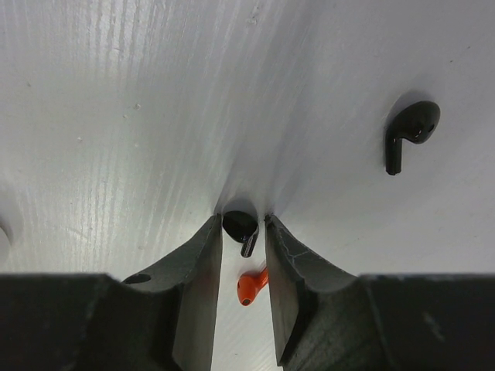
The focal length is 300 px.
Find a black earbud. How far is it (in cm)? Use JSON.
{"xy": [416, 121], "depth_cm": 10.9}
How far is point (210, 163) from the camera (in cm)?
12.8
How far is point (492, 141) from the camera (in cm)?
12.3
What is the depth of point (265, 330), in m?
0.221
